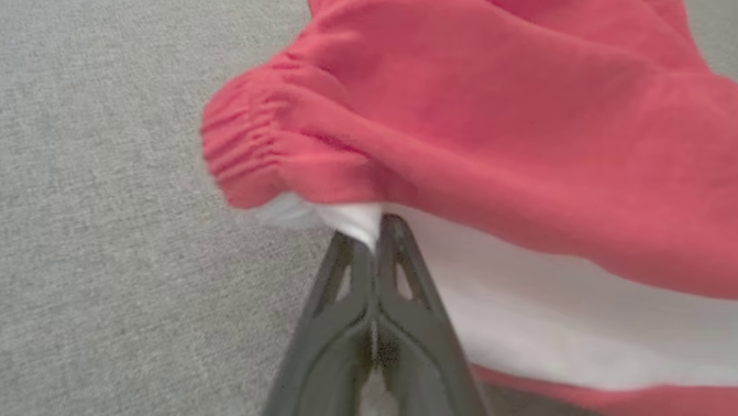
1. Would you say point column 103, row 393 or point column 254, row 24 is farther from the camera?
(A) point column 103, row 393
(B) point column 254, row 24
B
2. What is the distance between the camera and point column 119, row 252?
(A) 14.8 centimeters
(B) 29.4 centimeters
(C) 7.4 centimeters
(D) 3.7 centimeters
A
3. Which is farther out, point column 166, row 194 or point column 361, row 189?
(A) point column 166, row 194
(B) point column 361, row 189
A
